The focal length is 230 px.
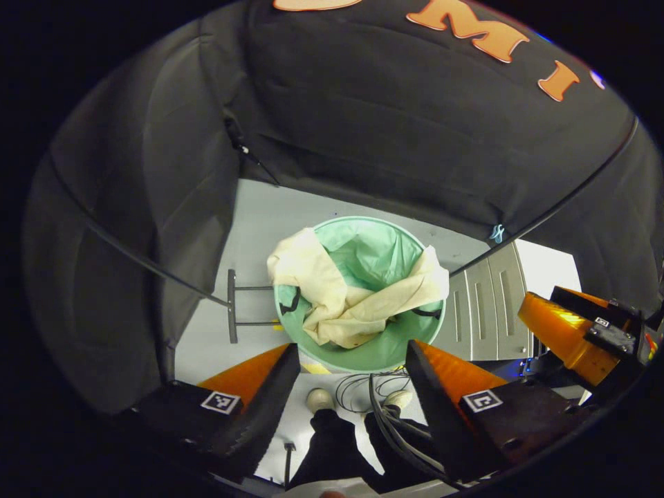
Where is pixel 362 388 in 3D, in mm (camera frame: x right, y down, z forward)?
(101, 577, 651)

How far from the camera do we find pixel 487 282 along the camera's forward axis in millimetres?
569

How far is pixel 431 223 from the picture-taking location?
3.532 feet

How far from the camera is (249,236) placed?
96.7cm

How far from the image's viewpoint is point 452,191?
2.812 feet

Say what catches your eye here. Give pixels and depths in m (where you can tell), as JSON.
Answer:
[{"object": "grey floor", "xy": [254, 235], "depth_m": 0.972}, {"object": "green laundry hamper", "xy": [362, 353]}, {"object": "loose cables", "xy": [376, 403]}, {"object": "cream clothes", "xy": [351, 297]}]

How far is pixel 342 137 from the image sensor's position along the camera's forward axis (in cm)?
74.5

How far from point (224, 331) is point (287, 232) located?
562mm

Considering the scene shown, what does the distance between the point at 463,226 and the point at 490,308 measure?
2.162ft

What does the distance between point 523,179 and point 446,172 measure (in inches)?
13.98

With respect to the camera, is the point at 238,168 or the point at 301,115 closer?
the point at 301,115

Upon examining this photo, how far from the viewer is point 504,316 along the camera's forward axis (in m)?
0.45

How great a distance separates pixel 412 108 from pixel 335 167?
17.30 inches

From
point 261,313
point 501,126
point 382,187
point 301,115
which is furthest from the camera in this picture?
point 382,187

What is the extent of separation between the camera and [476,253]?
104.9cm

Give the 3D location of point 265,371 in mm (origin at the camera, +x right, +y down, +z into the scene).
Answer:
(-40, 80, 106)

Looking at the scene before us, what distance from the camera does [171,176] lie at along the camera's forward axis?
537 mm

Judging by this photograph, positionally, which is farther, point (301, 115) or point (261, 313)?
point (261, 313)
